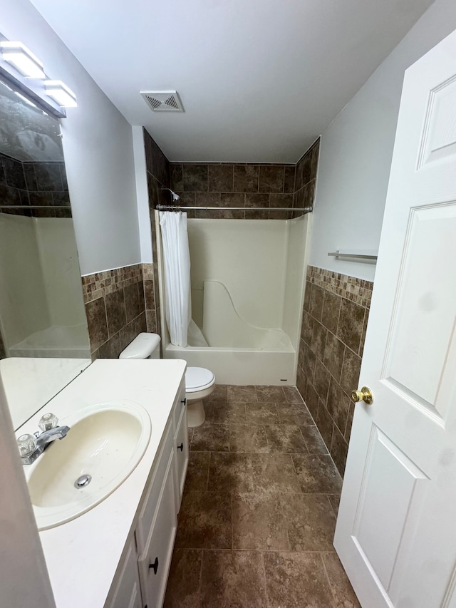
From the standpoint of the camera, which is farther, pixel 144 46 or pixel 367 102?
pixel 367 102

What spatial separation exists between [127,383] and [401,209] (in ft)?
4.35

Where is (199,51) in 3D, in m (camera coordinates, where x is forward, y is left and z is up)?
(1.18, 0.14, 1.20)

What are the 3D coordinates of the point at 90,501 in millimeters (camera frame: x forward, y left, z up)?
(666, 370, -530)

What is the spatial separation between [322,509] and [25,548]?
1.64 metres

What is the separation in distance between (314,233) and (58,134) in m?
1.88

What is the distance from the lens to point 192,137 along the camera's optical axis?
6.86 feet

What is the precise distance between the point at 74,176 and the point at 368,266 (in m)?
1.62

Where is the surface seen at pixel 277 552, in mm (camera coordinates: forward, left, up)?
(1227, -245, -1231)

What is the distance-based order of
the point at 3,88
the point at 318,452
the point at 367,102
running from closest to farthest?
the point at 3,88 → the point at 367,102 → the point at 318,452

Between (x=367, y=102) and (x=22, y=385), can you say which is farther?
(x=367, y=102)

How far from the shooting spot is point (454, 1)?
876 millimetres

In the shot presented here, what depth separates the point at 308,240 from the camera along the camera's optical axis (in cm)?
229

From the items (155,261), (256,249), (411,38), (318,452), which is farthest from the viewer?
(256,249)

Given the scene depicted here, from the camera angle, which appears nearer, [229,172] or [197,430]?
[197,430]

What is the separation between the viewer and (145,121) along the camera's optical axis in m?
1.83

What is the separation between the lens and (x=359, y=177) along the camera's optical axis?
1.49 metres

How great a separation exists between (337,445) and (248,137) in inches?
96.1

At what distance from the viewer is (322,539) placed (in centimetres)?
129

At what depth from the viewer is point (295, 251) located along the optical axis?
2672 millimetres

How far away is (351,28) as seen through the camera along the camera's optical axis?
1046 millimetres

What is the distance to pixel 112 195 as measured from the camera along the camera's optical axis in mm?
1638

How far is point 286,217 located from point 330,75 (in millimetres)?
1563
